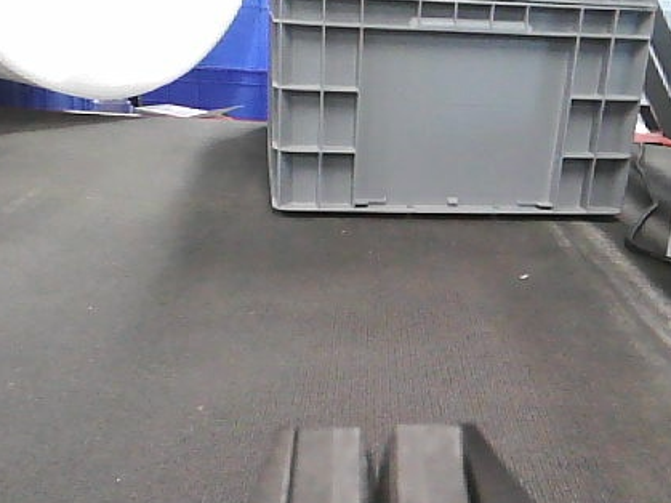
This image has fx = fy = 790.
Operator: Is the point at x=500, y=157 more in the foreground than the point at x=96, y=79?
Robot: yes
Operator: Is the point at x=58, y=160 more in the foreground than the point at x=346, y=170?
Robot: no
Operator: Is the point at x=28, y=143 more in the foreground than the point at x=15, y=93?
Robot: yes
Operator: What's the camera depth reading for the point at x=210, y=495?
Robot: The image puts the point at x=210, y=495 at a depth of 0.388 metres.
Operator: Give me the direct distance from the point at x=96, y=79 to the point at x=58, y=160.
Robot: A string stretched from the point at x=96, y=79 to the point at x=58, y=160 would measure 0.259 metres.
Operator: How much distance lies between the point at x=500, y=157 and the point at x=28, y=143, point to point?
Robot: The estimated distance from the point at x=28, y=143 to the point at x=500, y=157 is 0.679 metres.
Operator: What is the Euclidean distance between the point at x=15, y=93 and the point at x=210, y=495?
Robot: The vector from the point at x=15, y=93 to the point at x=210, y=495 has a length of 1.272 metres.
